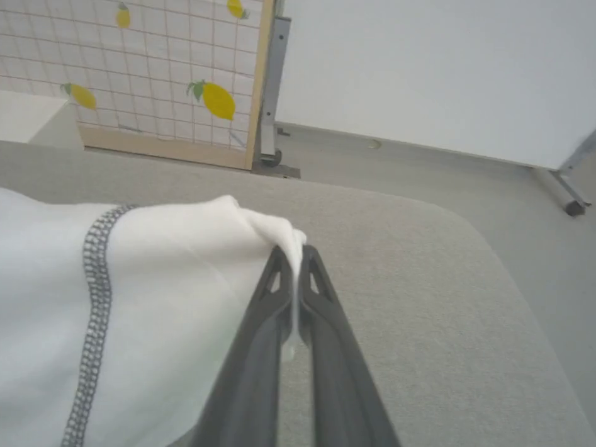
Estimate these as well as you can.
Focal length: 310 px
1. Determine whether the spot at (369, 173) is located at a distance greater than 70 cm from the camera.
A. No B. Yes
B
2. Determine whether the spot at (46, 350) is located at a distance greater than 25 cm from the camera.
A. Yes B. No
B
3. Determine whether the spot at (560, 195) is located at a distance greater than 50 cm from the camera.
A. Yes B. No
A
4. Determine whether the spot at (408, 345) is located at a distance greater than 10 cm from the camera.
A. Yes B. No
A
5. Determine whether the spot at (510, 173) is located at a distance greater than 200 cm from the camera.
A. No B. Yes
A
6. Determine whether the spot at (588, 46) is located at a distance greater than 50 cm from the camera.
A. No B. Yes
B
